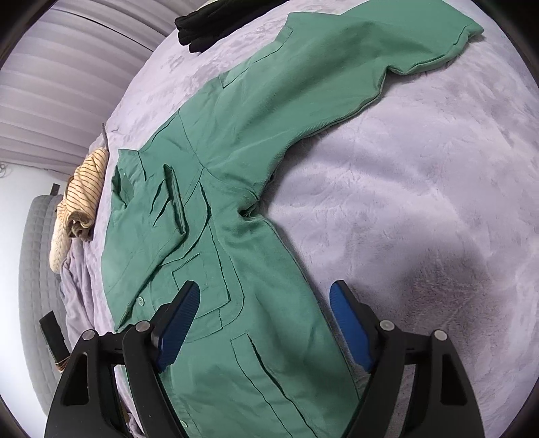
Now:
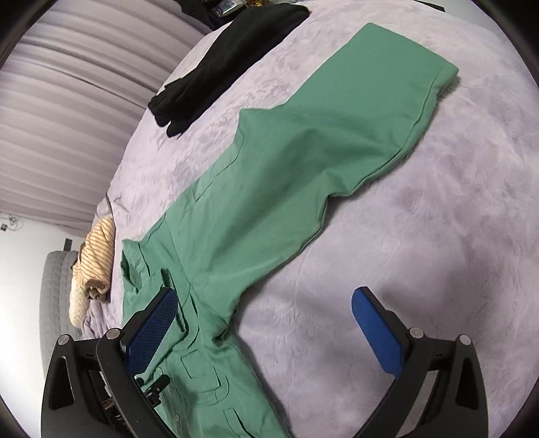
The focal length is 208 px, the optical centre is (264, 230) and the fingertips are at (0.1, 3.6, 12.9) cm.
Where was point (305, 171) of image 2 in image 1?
[361, 52]
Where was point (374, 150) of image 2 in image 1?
[424, 48]
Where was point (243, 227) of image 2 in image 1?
[286, 96]
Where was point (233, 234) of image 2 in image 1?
[273, 104]
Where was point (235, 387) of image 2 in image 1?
[265, 287]
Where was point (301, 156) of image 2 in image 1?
[360, 39]
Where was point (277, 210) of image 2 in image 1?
[330, 79]
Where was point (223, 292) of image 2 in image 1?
[257, 154]
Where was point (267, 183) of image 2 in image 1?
[322, 57]
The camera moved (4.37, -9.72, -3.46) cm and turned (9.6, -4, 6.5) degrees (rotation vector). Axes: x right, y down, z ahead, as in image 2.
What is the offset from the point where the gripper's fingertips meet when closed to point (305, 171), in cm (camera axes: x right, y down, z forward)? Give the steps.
Same point in image 1: (361, 52)
Lens distortion: too large to triangulate
Depth by eye ≈ 17.5 cm
Right of the camera ≈ 3.6 cm
Down from the camera ≈ -5.2 cm
Offset = (right, down, depth) - fingertips = (3.6, -5.2, 17.5) - (0.1, 3.6, 12.9) = (3.5, -8.8, 4.6) cm
If I closed now, would that point be between the fingertips? no
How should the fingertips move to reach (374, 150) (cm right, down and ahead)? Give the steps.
Same point in image 1: (424, 48)
Lens distortion: too large to triangulate
Depth by eye ≈ 13.8 cm
Right of the camera ≈ 8.6 cm
Down from the camera ≈ -6.3 cm
Offset = (right, down, depth) - fingertips = (8.6, -6.3, 13.8) - (0.1, 3.6, 12.9) = (8.5, -9.9, 0.9) cm
If I closed now, would that point be between the fingertips? no
